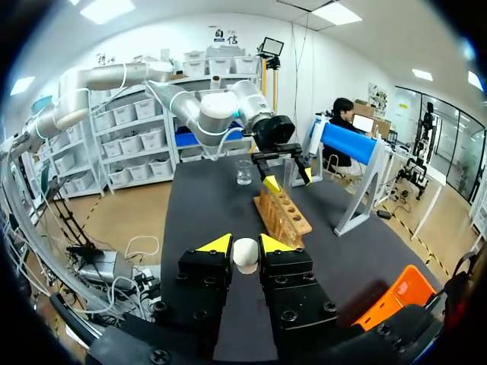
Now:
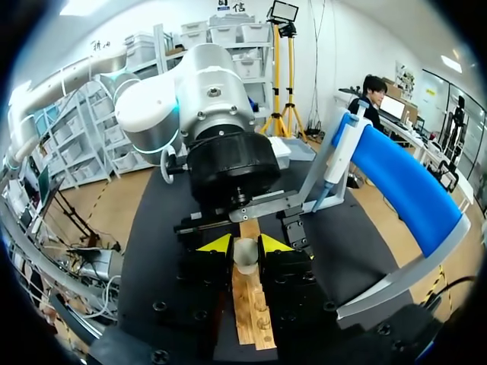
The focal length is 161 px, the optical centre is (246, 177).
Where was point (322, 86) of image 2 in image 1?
[300, 112]
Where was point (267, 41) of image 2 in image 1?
[256, 73]
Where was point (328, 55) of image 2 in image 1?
[306, 83]
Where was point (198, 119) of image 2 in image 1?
[258, 115]
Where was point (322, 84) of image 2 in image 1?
[301, 110]
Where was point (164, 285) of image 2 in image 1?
[211, 231]
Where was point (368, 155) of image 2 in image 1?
[328, 136]
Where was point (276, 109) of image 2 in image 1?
hidden
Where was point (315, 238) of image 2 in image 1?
[308, 196]
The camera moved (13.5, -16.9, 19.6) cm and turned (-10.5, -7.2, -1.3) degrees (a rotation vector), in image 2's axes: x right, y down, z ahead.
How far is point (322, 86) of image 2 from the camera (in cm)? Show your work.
Same point in image 1: (300, 112)
Lens distortion: too large to triangulate
Depth by eye ≈ 207.8 cm
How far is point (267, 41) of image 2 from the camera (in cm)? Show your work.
Same point in image 1: (256, 73)
Lens distortion: too large to triangulate
Depth by eye ≈ 123.7 cm
